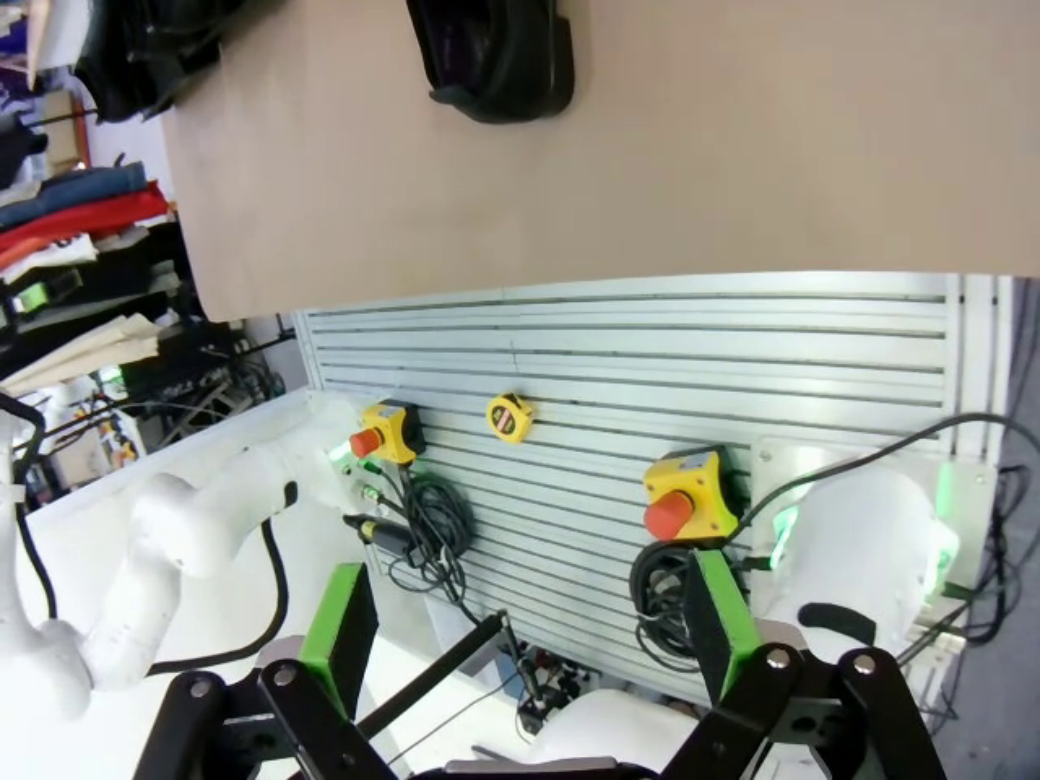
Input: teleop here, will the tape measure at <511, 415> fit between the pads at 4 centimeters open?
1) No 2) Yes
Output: 1)
